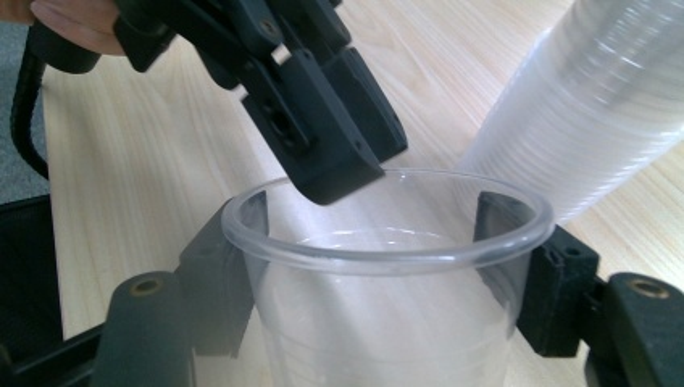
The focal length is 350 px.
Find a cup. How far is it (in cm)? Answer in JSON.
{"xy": [387, 270], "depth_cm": 5.9}
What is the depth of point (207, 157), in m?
0.21
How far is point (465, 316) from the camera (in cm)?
6.7
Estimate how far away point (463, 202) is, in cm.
11.9
